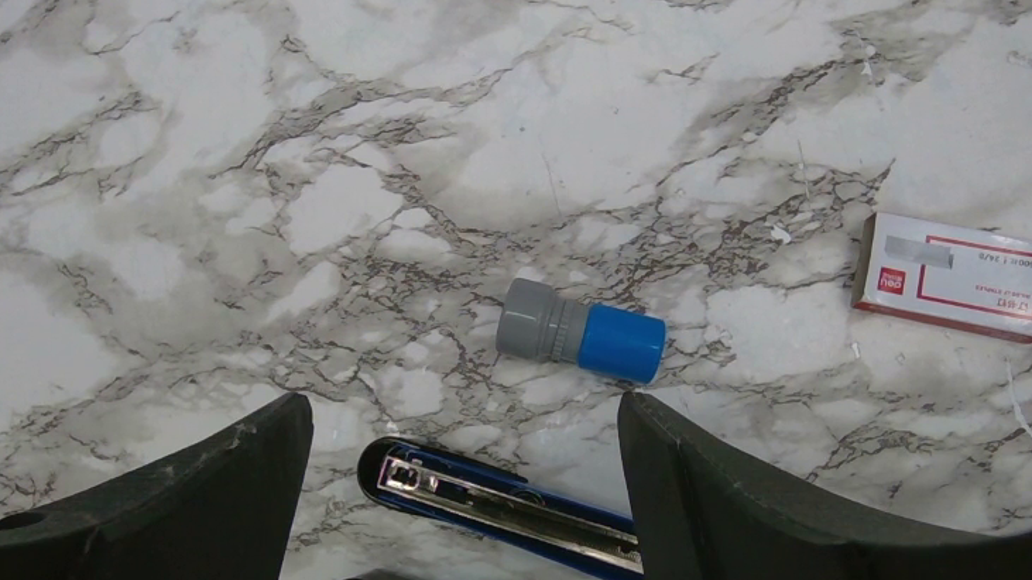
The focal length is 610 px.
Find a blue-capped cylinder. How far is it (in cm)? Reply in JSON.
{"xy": [597, 336], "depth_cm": 23.9}
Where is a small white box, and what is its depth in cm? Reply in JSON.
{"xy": [959, 278], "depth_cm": 24.0}
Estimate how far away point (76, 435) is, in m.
0.292
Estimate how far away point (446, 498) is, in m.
0.237
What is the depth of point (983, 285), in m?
0.238
